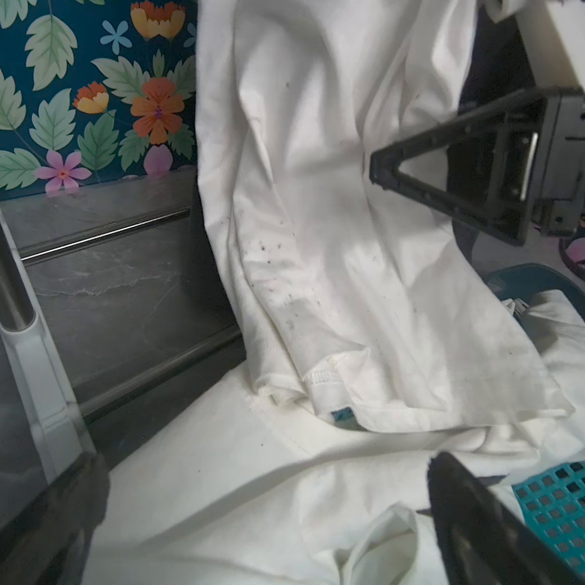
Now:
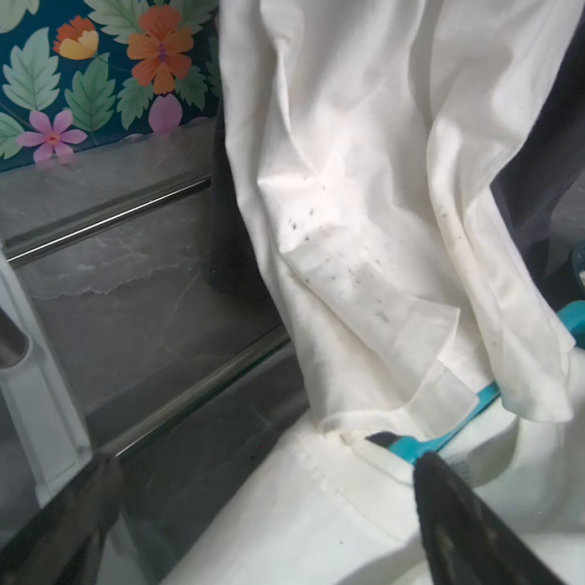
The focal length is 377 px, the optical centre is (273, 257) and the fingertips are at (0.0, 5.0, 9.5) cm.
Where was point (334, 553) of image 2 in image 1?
[257, 451]
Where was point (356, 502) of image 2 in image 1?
[276, 420]
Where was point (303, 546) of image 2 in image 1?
[233, 443]
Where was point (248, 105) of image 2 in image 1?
[216, 155]
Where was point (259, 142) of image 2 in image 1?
[229, 183]
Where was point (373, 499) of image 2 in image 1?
[290, 421]
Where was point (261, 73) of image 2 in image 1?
[227, 134]
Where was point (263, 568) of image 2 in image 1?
[202, 453]
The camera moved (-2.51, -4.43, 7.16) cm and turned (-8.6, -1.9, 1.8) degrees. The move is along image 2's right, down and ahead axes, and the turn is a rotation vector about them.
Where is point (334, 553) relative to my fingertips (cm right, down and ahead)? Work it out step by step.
Match in image 1: (257, 451)
Lens distortion: small
With the camera's turn undone = (257, 451) rotated by (8.6, 1.9, -1.8) degrees = (275, 384)
Parallax in y = 384 − 553 = -169 px
Pixels from centre = 384 − 257 = 127 px
Depth = (focal length × move down − pixels from centre × move ahead) / parallax = (377 × (-4.43) − 127 × 7.16) / (-169) = (-1670.11 − 909.32) / (-169) = -2579.43 / (-169) = 15.3 cm
Right of the camera ≈ 2.5 cm
Down from the camera ≈ 11.3 cm
Offset = (right, down, depth) − fingertips = (2.5, 11.3, 15.3) − (0.0, 5.0, 9.5) = (2.5, 6.3, 5.8) cm
Between the fingers? no
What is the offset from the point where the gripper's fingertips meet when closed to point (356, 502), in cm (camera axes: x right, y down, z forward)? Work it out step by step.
Match in image 1: (276, 420)
Lens distortion: small
With the camera's turn undone = (276, 420) rotated by (8.6, 1.9, -1.8) degrees = (292, 356)
Parallax in y = 356 − 502 = -146 px
Pixels from centre = 356 − 257 = 99 px
Depth = (focal length × move down − pixels from centre × move ahead) / parallax = (377 × (-4.43) − 99 × 7.16) / (-146) = (-1670.11 − 708.84) / (-146) = -2378.95 / (-146) = 16.3 cm
Right of the camera ≈ 3.6 cm
Down from the camera ≈ 10.0 cm
Offset = (right, down, depth) − fingertips = (3.6, 10.0, 16.3) − (0.0, 5.0, 9.5) = (3.6, 5.0, 6.8) cm
Between the fingers? no
